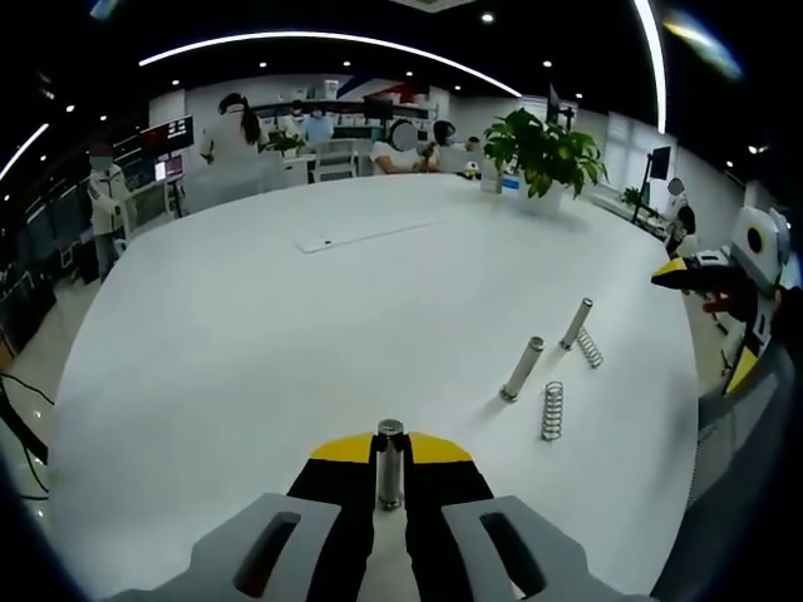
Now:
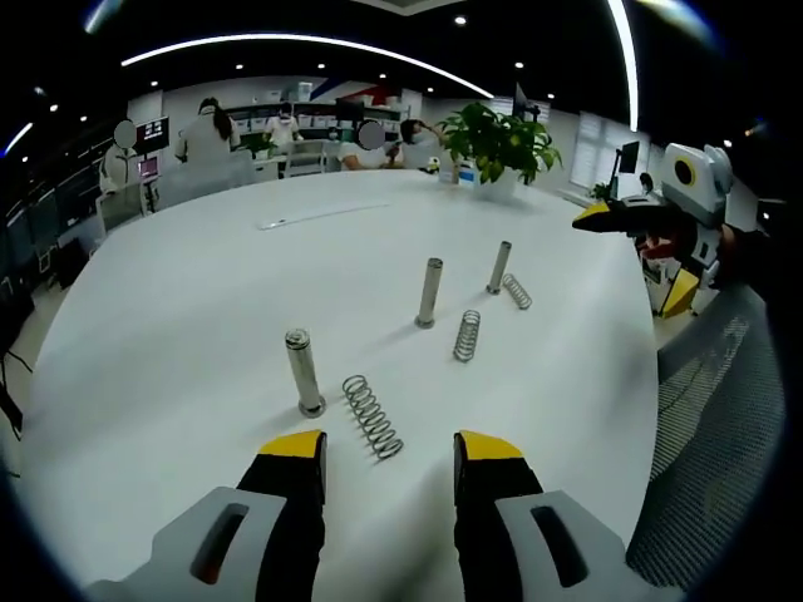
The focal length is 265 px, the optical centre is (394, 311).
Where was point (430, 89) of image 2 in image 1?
[458, 87]
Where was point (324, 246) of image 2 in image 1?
[383, 282]
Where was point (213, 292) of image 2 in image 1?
[261, 345]
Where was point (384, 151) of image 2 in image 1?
[417, 151]
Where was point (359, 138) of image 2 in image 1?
[393, 139]
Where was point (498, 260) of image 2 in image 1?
[576, 317]
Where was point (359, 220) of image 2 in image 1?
[413, 244]
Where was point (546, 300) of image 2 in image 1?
[611, 352]
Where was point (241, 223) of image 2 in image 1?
[280, 242]
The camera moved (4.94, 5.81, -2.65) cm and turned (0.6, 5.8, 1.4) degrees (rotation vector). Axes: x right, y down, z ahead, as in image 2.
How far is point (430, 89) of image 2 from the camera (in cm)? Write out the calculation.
Same point in image 1: (458, 87)
Lens distortion: too large to triangulate
Depth by eye ≈ 495.5 cm
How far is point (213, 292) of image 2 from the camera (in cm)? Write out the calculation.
Same point in image 1: (261, 345)
Lens distortion: too large to triangulate
Depth by eye ≈ 24.0 cm
